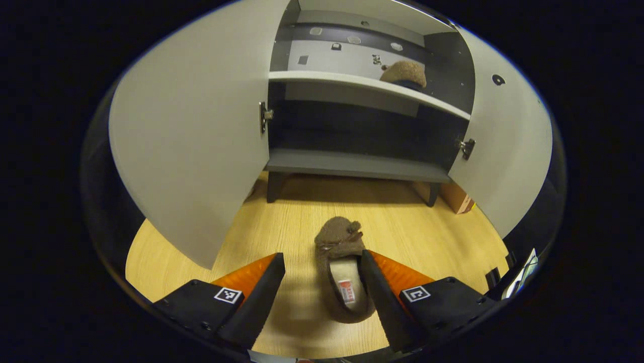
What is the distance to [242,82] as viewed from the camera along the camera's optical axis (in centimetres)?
15.0

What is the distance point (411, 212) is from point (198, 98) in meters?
0.50

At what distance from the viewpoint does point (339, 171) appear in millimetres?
324

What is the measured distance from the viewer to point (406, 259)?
26.5 centimetres

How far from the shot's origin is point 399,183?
0.51 m

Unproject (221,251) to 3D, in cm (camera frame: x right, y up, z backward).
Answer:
(-19.9, -15.4, -24.9)

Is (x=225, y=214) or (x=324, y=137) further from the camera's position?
(x=324, y=137)

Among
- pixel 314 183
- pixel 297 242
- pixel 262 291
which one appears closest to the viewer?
pixel 262 291

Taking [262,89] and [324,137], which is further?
[324,137]

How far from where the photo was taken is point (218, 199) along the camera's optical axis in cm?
14.8

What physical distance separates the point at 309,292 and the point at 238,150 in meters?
0.27

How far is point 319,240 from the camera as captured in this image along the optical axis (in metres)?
0.24

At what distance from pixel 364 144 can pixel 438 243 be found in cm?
37.7

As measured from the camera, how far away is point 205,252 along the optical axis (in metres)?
0.12

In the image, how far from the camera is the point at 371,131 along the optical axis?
566 millimetres

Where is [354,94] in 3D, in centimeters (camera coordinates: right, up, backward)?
(11.9, 36.1, -48.7)

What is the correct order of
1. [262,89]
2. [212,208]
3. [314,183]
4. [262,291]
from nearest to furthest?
[262,291]
[212,208]
[262,89]
[314,183]

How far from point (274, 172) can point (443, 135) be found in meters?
0.52

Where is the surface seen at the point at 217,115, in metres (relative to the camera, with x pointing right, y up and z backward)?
(-0.104, 0.078, -0.123)

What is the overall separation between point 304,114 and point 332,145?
0.696ft

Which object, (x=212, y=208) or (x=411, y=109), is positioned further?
(x=411, y=109)

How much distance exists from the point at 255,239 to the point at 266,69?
1.231 feet

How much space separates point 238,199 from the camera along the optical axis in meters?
0.20
